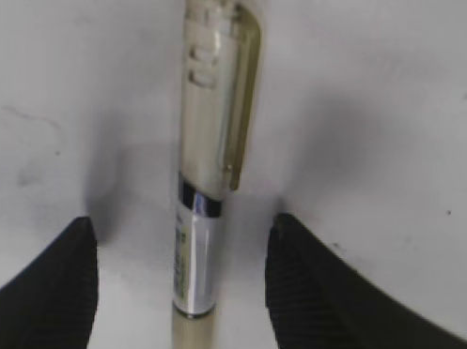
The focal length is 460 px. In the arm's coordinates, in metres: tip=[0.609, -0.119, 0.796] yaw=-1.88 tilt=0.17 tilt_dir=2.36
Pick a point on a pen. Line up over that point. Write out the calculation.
Pen: pixel (222, 28)
Where the gripper would land: (178, 229)
Error right in the picture ~ 0.009 m
Error up in the picture ~ 0.055 m
Picture right, in the arm's axes = (cos(yaw), sin(yaw)) = (cos(-1.88), sin(-1.88)) = (-0.304, -0.953)
Picture up, in the arm's axes = (-sin(yaw), cos(yaw)) = (0.953, -0.304)
Move = error right * picture right + error up * picture up = 0.009 * (-0.304, -0.953) + 0.055 * (0.953, -0.304) = (0.050, -0.025) m
Goal = tip + move = (0.609, -0.119) + (0.050, -0.025) = (0.659, -0.144) m
Distance to move = sqrt(0.050**2 + (-0.025)**2) = 0.056 m
Lined up already (within 0.02 m)? 0.056 >= 0.02, so no
